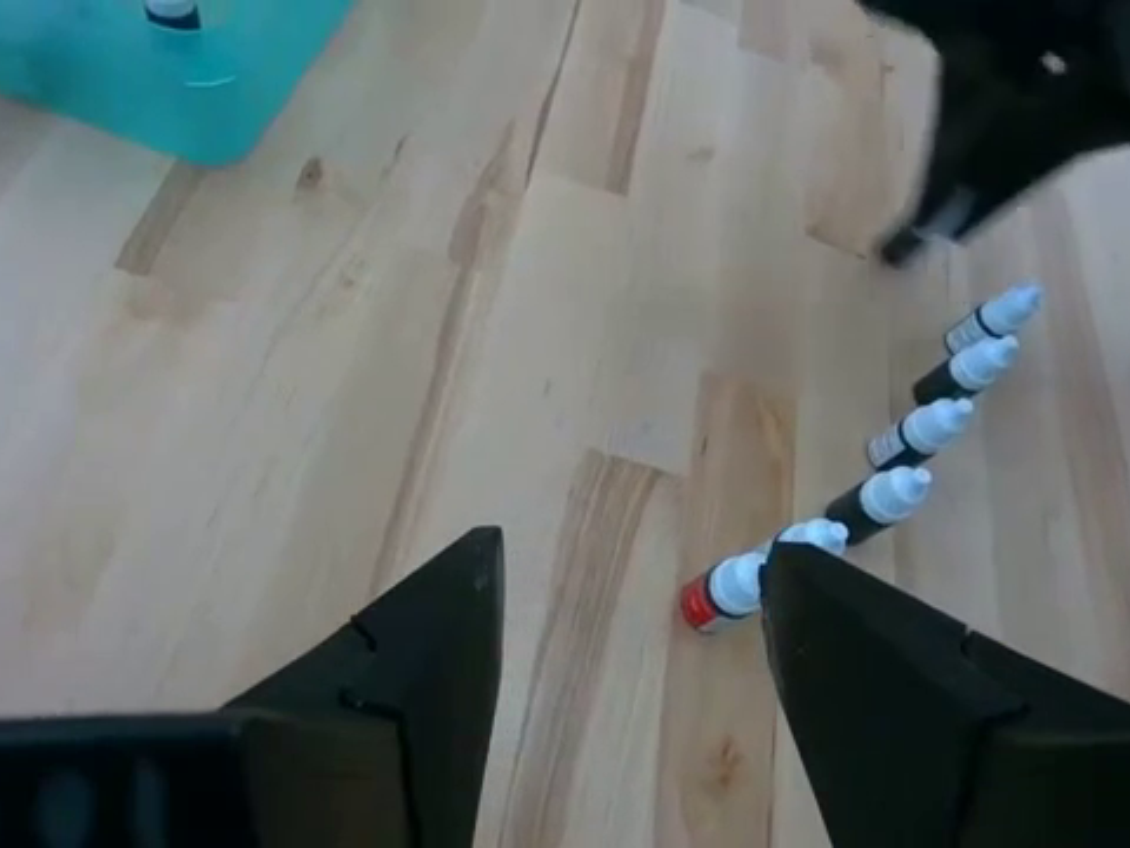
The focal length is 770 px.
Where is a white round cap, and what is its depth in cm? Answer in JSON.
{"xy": [891, 495], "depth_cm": 26.0}
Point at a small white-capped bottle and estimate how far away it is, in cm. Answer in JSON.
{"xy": [933, 425], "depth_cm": 28.2}
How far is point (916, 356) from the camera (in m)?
0.343
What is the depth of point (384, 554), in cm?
24.5
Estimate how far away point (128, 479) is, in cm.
23.4
